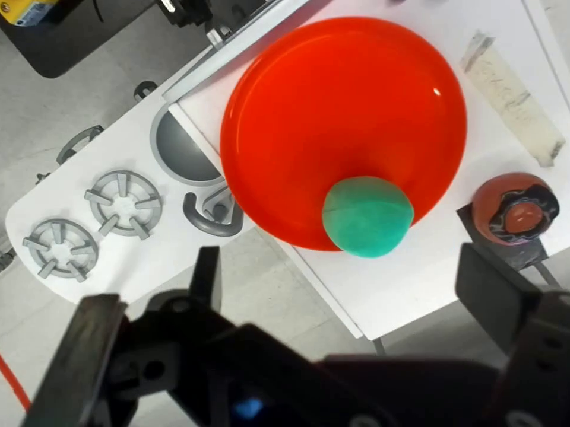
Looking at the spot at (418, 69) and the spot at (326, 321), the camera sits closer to the spot at (418, 69).
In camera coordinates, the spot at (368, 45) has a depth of 31 cm.
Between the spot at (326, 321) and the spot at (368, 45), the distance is 129 cm.
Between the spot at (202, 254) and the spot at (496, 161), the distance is 30 cm.
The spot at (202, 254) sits 15 cm from the camera.
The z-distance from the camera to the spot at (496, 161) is 36 cm.
